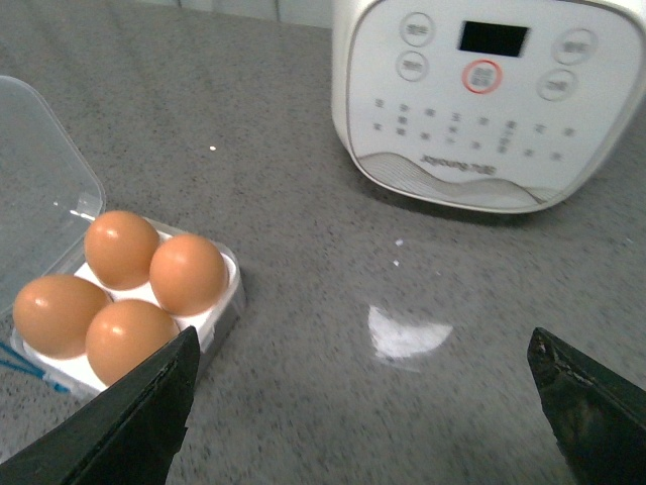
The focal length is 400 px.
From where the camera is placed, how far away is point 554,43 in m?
0.182

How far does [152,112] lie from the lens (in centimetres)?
41.9

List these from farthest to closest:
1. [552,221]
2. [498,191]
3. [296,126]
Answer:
[296,126] > [552,221] > [498,191]

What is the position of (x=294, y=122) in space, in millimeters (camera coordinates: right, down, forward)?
(-29, -121, 389)

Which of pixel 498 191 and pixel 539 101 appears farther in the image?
pixel 498 191

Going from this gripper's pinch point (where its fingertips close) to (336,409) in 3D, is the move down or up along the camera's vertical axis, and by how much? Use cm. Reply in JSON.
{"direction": "down", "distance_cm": 6.4}

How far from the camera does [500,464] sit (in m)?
0.192

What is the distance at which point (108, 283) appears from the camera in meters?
0.223

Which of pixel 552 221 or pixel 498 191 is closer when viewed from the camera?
pixel 498 191

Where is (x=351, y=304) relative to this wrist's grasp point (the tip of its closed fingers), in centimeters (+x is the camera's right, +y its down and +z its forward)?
(1.0, 1.3, 15.4)

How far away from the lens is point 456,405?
8.30 inches

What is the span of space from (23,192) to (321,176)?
23.3 cm

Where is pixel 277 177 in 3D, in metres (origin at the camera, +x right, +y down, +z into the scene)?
(-0.039, -0.059, 0.338)

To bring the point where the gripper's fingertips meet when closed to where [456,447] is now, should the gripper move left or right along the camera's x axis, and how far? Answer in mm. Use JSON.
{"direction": "right", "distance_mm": 58}

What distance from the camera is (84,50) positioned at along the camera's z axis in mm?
528

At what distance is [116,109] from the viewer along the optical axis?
428mm

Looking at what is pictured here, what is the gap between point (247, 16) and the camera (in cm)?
53.3

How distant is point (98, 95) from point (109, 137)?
93 millimetres

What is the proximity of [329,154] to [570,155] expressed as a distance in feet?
0.621

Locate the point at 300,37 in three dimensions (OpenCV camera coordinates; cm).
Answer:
(-3.0, -26.6, 50.7)

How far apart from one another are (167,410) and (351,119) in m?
0.206

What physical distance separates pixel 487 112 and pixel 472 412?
159 millimetres

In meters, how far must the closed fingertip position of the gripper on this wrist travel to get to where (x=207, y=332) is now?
0.135

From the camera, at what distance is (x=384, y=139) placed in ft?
0.824

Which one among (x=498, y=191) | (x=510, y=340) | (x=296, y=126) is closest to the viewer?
(x=510, y=340)

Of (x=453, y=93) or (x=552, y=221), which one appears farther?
(x=552, y=221)

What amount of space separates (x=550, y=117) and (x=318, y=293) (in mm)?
165
